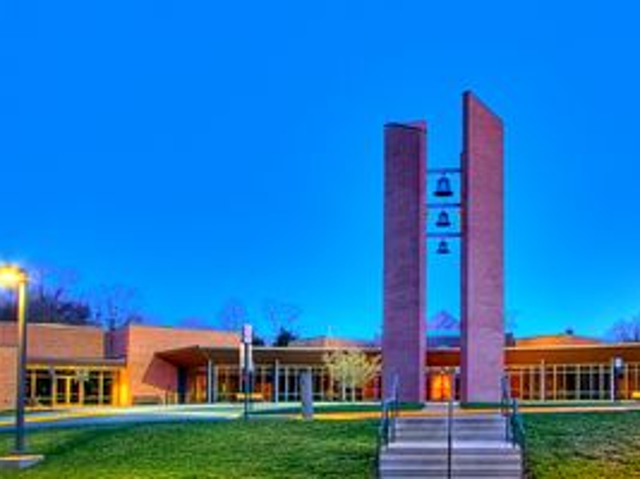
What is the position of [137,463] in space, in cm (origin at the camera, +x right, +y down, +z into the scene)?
(-312, 385, 1860)

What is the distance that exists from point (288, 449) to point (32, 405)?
1340 inches

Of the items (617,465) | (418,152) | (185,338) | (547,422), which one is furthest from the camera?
(185,338)

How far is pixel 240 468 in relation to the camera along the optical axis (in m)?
17.8

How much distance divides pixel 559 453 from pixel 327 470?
13.5 ft

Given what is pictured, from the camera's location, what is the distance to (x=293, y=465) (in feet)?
58.5

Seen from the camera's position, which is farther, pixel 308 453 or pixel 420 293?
pixel 420 293

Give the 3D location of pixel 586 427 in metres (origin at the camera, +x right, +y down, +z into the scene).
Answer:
(5.29, 3.74, 20.90)

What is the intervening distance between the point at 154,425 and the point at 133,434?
188cm

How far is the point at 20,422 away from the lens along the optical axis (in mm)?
19540

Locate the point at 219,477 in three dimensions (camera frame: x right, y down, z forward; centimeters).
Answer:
(-159, 378, 1707)

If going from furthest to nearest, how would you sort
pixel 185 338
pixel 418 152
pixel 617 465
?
pixel 185 338, pixel 418 152, pixel 617 465

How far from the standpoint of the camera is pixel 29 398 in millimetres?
50511

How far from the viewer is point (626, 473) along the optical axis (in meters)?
16.7

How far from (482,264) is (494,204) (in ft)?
6.71

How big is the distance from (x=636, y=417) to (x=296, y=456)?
8.07 metres

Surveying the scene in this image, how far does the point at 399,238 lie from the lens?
111ft

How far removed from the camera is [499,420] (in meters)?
21.1

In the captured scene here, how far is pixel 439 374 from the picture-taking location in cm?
5051

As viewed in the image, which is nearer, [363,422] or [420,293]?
[363,422]

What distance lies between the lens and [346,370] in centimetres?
5019

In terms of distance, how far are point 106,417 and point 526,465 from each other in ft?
54.0

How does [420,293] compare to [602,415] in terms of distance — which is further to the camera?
[420,293]
